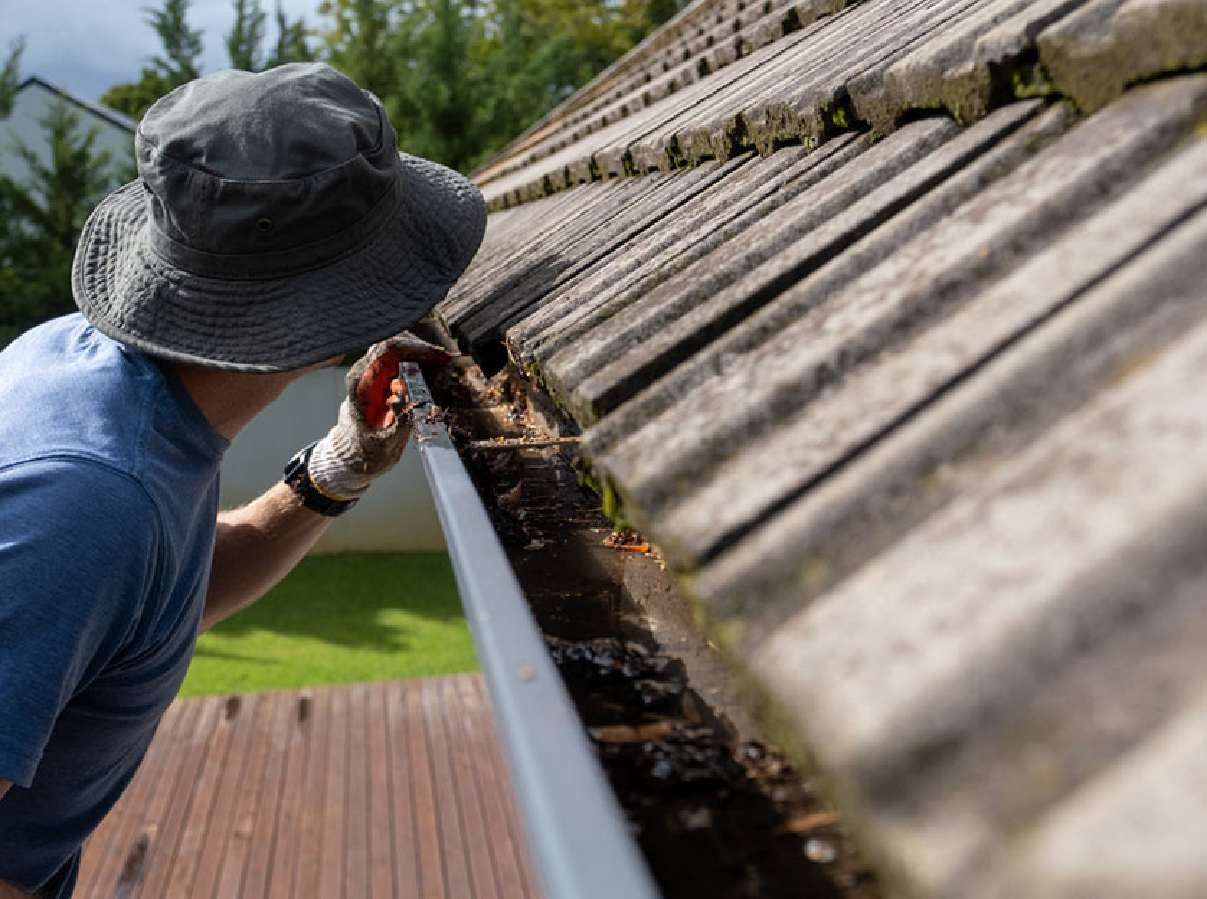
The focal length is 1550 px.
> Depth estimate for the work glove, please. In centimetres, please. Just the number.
141.4
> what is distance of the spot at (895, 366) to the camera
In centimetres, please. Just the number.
74.0
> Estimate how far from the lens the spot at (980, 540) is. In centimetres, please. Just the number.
66.5
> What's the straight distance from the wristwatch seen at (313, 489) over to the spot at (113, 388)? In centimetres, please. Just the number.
44.9
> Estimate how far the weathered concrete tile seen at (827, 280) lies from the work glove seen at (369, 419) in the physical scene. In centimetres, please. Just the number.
68.3
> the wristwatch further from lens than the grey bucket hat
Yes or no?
yes
